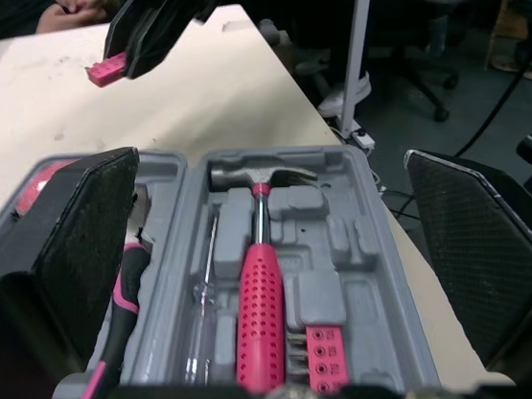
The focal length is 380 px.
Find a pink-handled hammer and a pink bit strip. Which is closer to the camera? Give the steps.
Pink-handled hammer: pixel (262, 295), depth: about 18.3 cm
Pink bit strip: pixel (321, 348), depth: about 16.3 cm
Comparison: 16.3 < 18.3
Closer: pink bit strip
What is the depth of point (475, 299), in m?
0.071
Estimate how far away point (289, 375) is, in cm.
16.3
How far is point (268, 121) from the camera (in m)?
0.351
